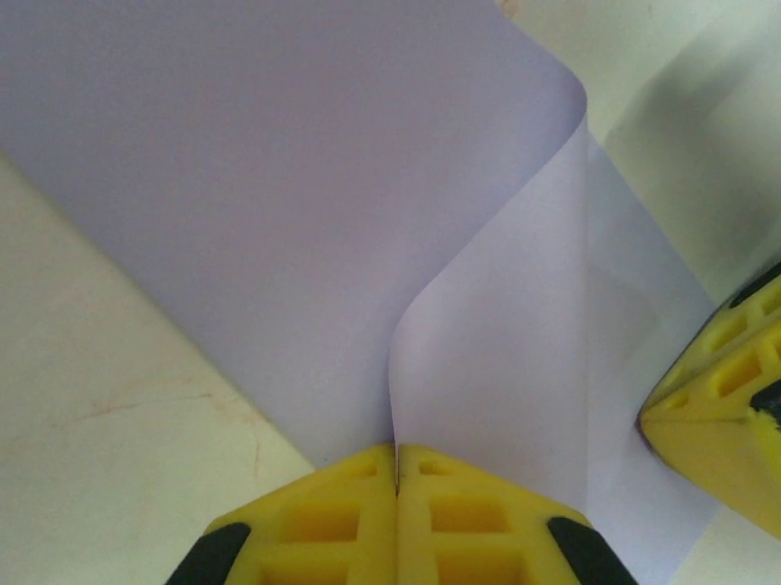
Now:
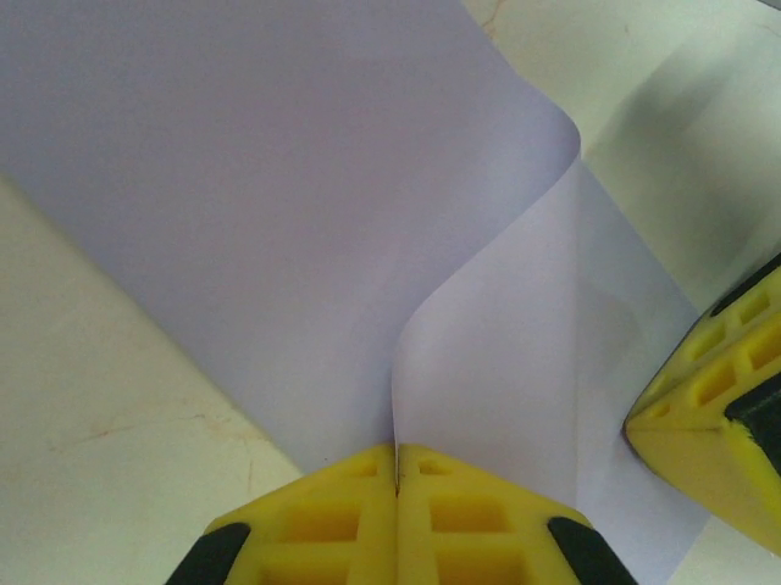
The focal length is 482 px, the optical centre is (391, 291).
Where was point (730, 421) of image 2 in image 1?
[756, 411]
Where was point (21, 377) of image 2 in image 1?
[22, 350]
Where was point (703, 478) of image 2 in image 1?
[721, 471]
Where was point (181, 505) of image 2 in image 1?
[184, 486]
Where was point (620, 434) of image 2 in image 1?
[634, 426]
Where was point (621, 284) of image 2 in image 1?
[638, 273]
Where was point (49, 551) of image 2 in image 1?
[49, 530]
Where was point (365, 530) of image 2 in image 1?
on the gripper
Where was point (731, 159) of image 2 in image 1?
[753, 147]
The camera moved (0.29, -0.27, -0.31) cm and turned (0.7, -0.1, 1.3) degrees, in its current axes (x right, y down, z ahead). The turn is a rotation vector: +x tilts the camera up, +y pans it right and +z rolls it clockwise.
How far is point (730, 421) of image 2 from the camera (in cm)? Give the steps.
In image 1: (756, 411)
Lens distortion: small
Corrected for the turn = (756, 411) rotated by (-0.7, 0.1, -1.3) degrees = (761, 409)
Parallax in x = 761 - 730 = 31 px
Pixels from centre = 761 - 391 = 370 px
Depth = (focal length * move right - pixels from centre * move ahead) / parallax = (482 * 0.29 - 370 * (-0.31)) / 31 = (139.78 - (-114.7)) / 31 = 254.48 / 31 = 8.2 cm
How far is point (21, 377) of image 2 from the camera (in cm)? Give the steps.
In image 1: (22, 350)
Lens distortion: small
Corrected for the turn = (22, 350) rotated by (-0.7, 0.1, -1.3) degrees = (24, 364)
Parallax in y = 364 - 377 = -13 px
Pixels from centre = 364 - 291 = 73 px
Depth = (focal length * move down - pixels from centre * move ahead) / parallax = (482 * (-0.27) - 73 * (-0.31)) / (-13) = (-130.14 - (-22.63)) / (-13) = -107.51 / (-13) = 8.3 cm
